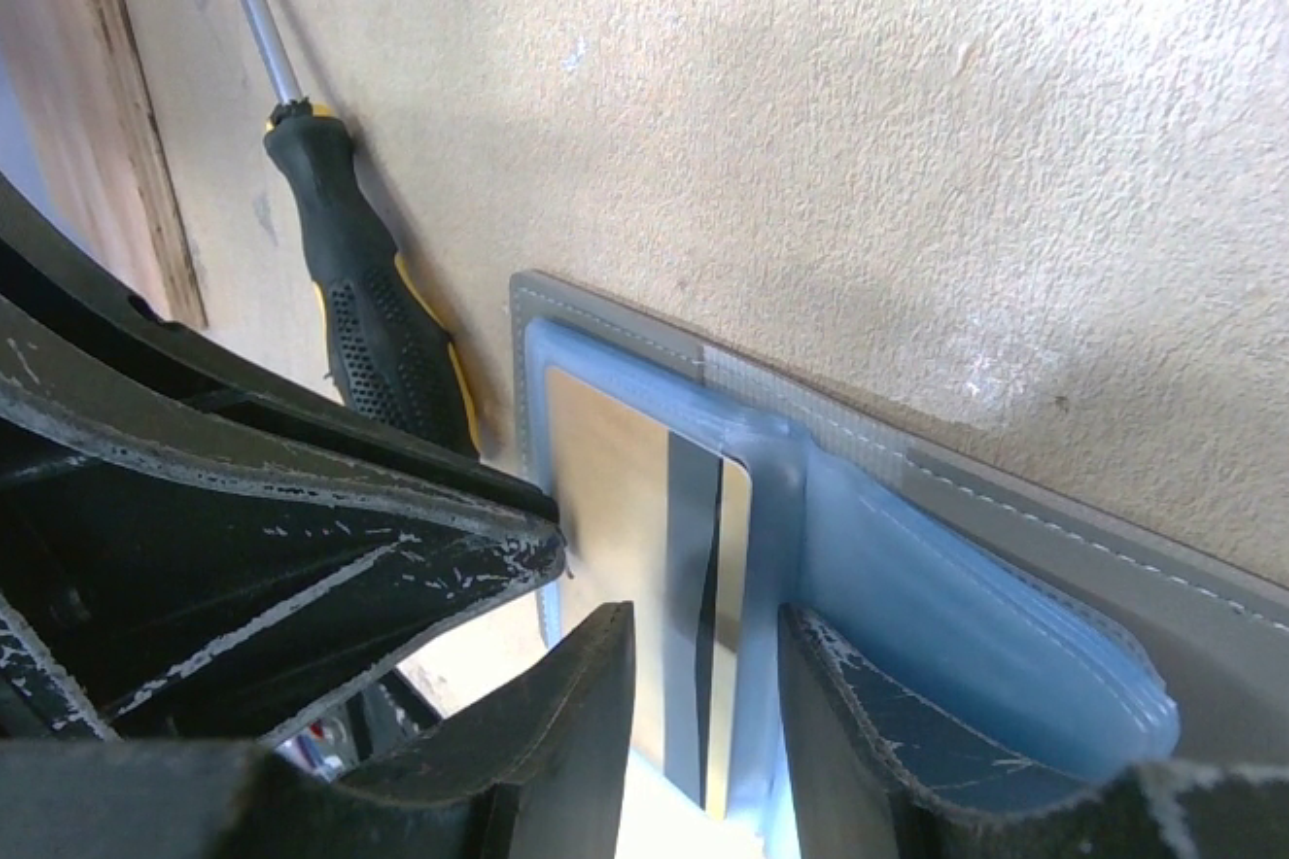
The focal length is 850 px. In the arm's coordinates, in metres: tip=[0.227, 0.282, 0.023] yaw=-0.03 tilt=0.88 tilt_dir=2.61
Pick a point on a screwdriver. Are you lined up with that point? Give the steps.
Screwdriver: at (393, 360)
Going straight down, the gripper lands at: (716, 621)
Gap right in the picture ≈ -0.098 m
Gap up in the picture ≈ 0.028 m
Picture right, in the arm's axes = (cos(yaw), sin(yaw)) = (cos(-0.03), sin(-0.03)) = (1.000, -0.030)
Picture up, in the arm's axes = (-sin(yaw), cos(yaw)) = (0.030, 1.000)
Move = gap right * picture right + gap up * picture up = -0.098 * (1.000, -0.030) + 0.028 * (0.030, 1.000) = (-0.097, 0.031) m
Target = tip + move = (0.227, 0.282) + (-0.097, 0.031) = (0.130, 0.313) m
Distance to move = sqrt((-0.097)^2 + 0.031^2) = 0.102 m
Lined up (within 0.02 m)? 0.102 >= 0.02, so no
